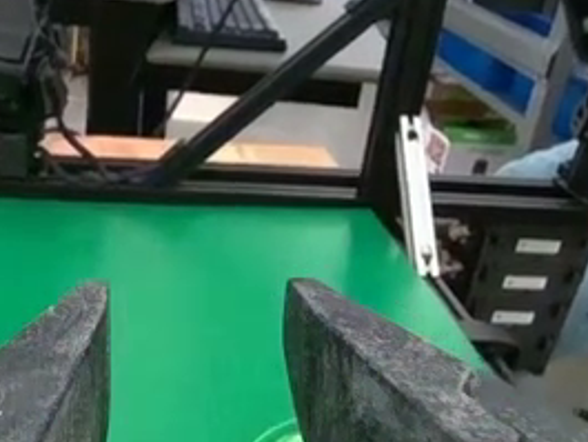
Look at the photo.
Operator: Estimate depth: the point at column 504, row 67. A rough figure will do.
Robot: ~2.67 meters.
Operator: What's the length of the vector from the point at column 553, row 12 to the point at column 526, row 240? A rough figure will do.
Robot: ~1.93 meters.
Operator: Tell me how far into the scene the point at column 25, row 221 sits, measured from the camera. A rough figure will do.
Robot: ~0.62 meters.
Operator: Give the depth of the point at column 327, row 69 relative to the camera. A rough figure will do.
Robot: ~0.97 meters.
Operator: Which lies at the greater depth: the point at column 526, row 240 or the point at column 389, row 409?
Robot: The point at column 526, row 240.
